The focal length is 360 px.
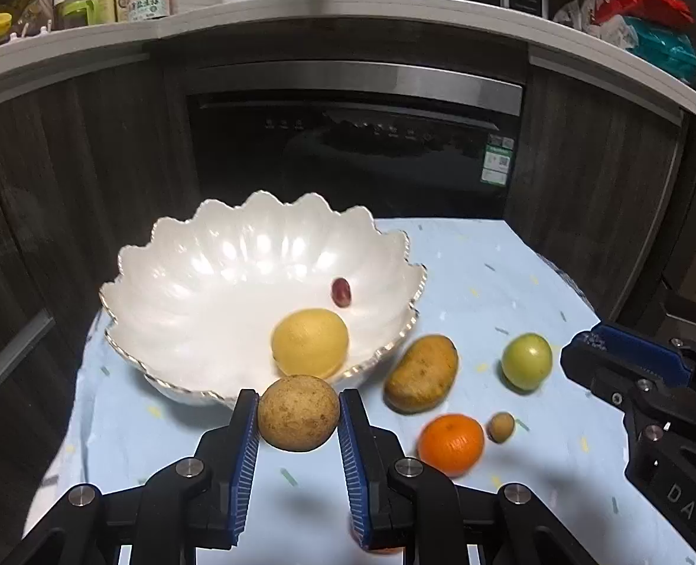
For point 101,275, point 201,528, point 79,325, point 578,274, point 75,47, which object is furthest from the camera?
point 578,274

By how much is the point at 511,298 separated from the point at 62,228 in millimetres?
617

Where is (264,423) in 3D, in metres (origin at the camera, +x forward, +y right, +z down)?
(0.105, -0.025, 0.044)

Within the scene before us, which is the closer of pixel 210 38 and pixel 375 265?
pixel 375 265

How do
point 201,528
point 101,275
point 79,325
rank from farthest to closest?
point 101,275 > point 79,325 > point 201,528

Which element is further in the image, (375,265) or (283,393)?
(375,265)

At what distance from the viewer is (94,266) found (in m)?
0.495

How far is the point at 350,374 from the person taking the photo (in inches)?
8.38

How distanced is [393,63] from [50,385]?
0.738 metres

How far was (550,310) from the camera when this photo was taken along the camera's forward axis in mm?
375

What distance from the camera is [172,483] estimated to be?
0.202 ft

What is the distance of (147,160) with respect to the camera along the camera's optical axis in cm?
57.2

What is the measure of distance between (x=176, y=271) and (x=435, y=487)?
346 mm

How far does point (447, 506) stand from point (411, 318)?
0.639 feet

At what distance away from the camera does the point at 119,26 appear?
15.04 inches

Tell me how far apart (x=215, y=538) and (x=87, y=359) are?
308 mm

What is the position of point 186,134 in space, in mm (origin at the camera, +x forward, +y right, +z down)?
(620, -304, -297)

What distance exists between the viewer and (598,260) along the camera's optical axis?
57.3 centimetres

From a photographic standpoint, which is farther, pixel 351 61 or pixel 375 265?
pixel 351 61

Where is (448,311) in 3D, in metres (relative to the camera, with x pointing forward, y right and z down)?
(0.370, 0.106, 0.029)

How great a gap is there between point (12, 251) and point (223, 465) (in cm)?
49.1

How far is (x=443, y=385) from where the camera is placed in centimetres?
26.4

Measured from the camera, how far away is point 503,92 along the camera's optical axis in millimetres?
465
